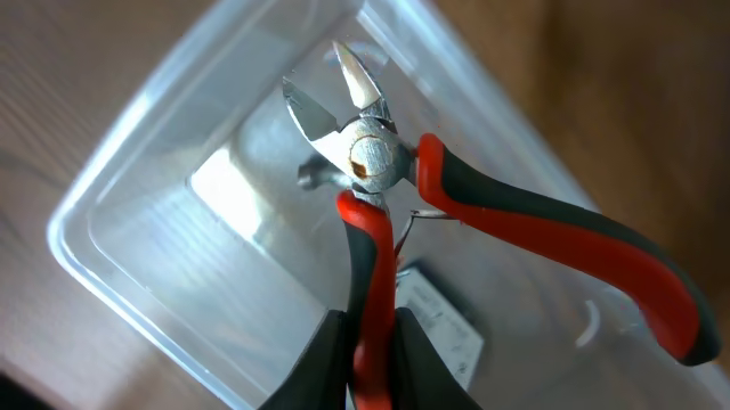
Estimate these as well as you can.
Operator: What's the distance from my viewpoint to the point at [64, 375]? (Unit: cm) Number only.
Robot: 32.2
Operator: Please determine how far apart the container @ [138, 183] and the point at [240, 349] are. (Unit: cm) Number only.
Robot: 14.9
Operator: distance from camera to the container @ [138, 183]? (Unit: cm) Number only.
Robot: 25.7
